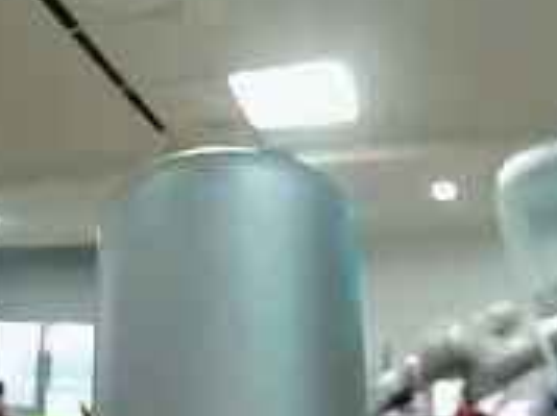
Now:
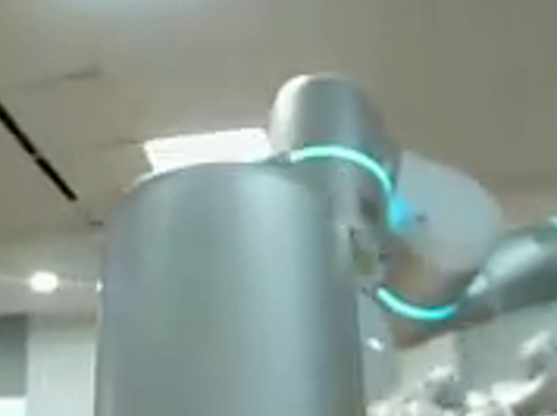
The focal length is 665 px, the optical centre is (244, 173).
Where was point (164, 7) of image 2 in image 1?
out of view
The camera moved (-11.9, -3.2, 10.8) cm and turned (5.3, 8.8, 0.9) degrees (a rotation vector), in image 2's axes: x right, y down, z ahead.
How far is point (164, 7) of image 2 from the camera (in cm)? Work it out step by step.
Same point in image 1: out of view, so can't triangulate
Depth by eye ≈ 243.7 cm
